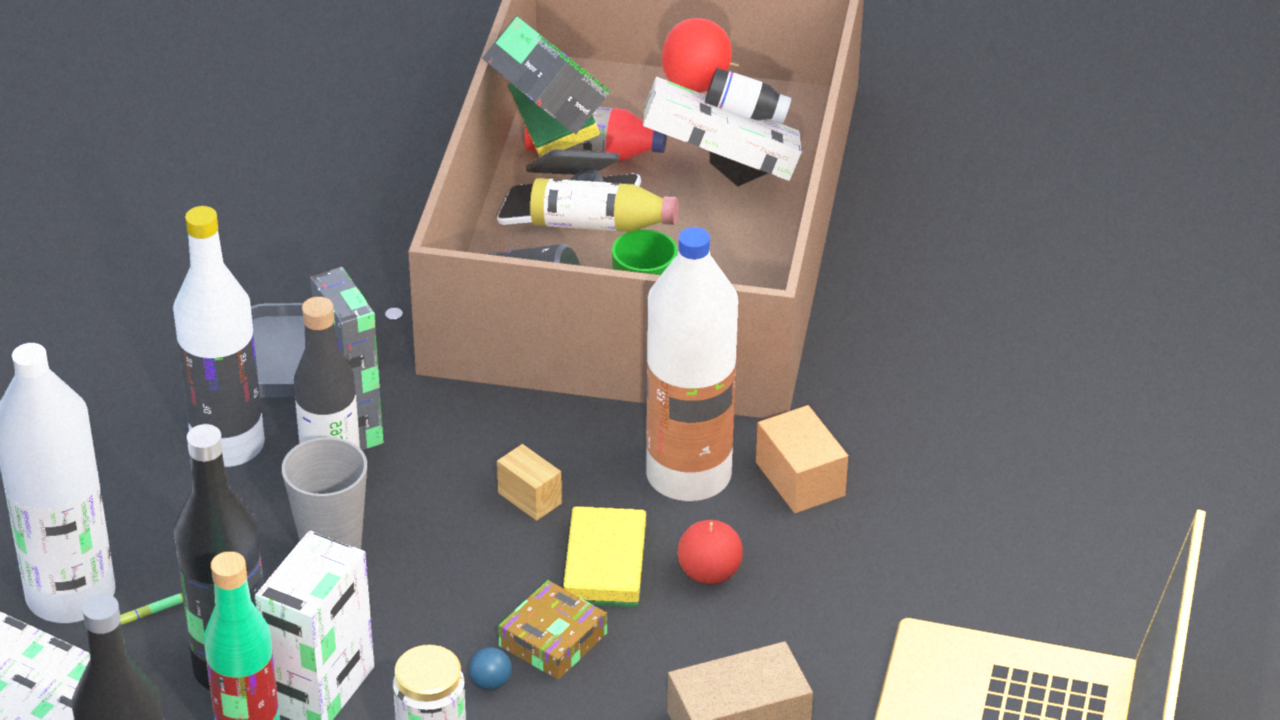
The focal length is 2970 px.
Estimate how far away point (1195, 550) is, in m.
2.671
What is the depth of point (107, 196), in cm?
339.4
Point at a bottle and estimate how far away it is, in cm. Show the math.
Position in the image: (598, 206)
Opposite edges: (531, 201), (677, 211)
Span in the image = √((677 − 531)² + (211 − 201)²) = 146 px
Actual span ≈ 15.7 cm
Distance = focal length × actual span / span in the image = 2970 × 15.7 / 146 = 319.4 cm
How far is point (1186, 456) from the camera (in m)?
3.083
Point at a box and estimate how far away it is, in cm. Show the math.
Position in the image: (722, 129)
Opposite edges: (647, 100), (799, 157)
Span in the image = √((799 − 647)² + (157 − 100)²) = 162 px
Actual span ≈ 18.0 cm
Distance = focal length × actual span / span in the image = 2970 × 18.0 / 162 = 330.0 cm
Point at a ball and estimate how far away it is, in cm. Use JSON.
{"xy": [490, 668], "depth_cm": 280.9}
